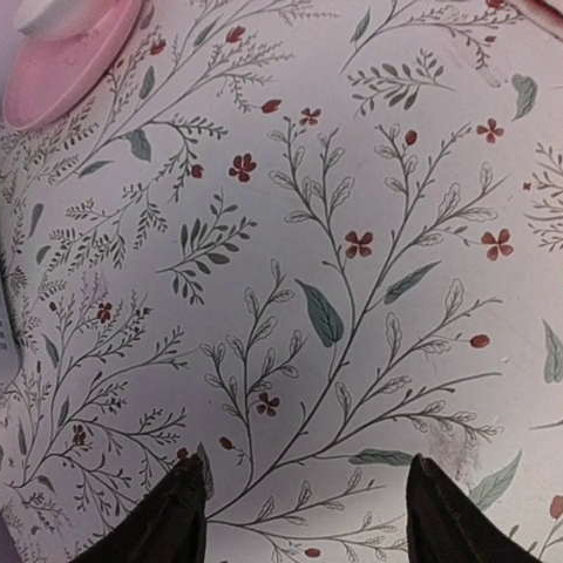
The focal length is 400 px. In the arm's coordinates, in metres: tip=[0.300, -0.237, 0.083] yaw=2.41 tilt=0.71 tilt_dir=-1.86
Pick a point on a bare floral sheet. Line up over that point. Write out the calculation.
Bare floral sheet: at (330, 241)
Going straight down, the gripper lands at: (368, 423)
Error right in the image ≈ -0.016 m
Error up in the image ≈ 0.084 m
Image right, in the arm's axes = (cos(yaw), sin(yaw)) = (cos(2.41), sin(2.41)) = (-0.744, 0.668)
Image up, in the arm's axes = (-sin(yaw), cos(yaw)) = (-0.668, -0.744)
Move = error right × image right + error up × image up = -0.016 × (-0.744, 0.668) + 0.084 × (-0.668, -0.744) = (-0.044, -0.073) m
Goal = tip + move = (0.300, -0.237) + (-0.044, -0.073) = (0.256, -0.310) m
Length of the move = √((-0.044)² + (-0.073)²) = 0.085 m
Lined up before moving (within 0.02 m)? 0.085 ≥ 0.02, so no
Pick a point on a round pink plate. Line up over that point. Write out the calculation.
Round pink plate: at (54, 73)
Going straight down, the gripper lands at: (368, 423)
Error right in the image ≈ -0.294 m
Error up in the image ≈ 0.292 m
Image right, in the arm's axes = (cos(yaw), sin(yaw)) = (cos(2.41), sin(2.41)) = (-0.744, 0.668)
Image up, in the arm's axes = (-sin(yaw), cos(yaw)) = (-0.668, -0.744)
Move = error right × image right + error up × image up = -0.294 × (-0.744, 0.668) + 0.292 × (-0.668, -0.744) = (0.024, -0.414) m
Goal = tip + move = (0.300, -0.237) + (0.024, -0.414) = (0.324, -0.651) m
Length of the move = √(0.024² + (-0.414)²) = 0.415 m
Lined up before moving (within 0.02 m)? 0.415 ≥ 0.02, so no
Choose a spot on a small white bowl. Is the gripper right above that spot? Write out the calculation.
Small white bowl: at (48, 20)
Going straight down, the gripper lands at: (368, 423)
Error right in the image ≈ -0.238 m
Error up in the image ≈ 0.293 m
Image right, in the arm's axes = (cos(yaw), sin(yaw)) = (cos(2.41), sin(2.41)) = (-0.744, 0.668)
Image up, in the arm's axes = (-sin(yaw), cos(yaw)) = (-0.668, -0.744)
Move = error right × image right + error up × image up = -0.238 × (-0.744, 0.668) + 0.293 × (-0.668, -0.744) = (-0.019, -0.377) m
Goal = tip + move = (0.300, -0.237) + (-0.019, -0.377) = (0.281, -0.614) m
Length of the move = √((-0.019)² + (-0.377)²) = 0.377 m
Lined up (within 0.02 m)? 0.377 ≥ 0.02, so no
